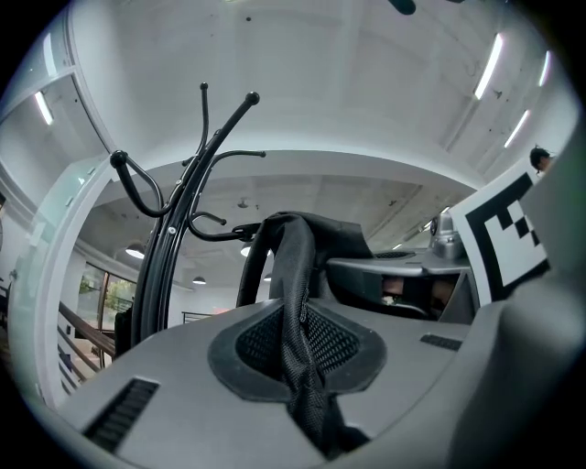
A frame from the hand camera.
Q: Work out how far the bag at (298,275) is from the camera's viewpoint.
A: 10.9 cm
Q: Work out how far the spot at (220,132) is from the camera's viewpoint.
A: 17.3 cm
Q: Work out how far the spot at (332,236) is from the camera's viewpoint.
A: 14.2 cm
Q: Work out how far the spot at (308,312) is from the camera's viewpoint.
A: 9.4 cm
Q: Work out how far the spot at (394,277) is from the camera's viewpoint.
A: 9.1 cm
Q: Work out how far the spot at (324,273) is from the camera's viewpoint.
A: 14.0 cm
